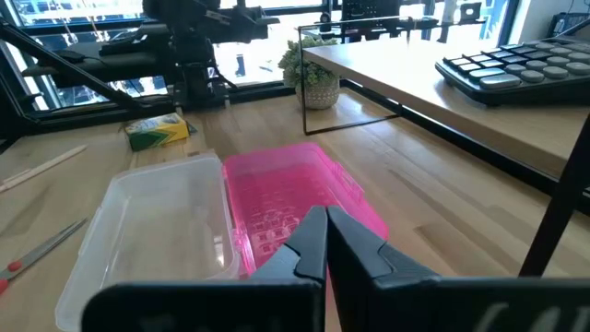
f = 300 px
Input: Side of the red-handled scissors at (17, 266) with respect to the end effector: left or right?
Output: left
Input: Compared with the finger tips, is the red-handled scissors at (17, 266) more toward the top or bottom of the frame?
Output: bottom
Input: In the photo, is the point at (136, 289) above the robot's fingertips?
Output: no
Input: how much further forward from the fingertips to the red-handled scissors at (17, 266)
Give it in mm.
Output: 141 mm
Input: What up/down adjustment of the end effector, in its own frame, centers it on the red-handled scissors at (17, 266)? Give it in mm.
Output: down by 137 mm
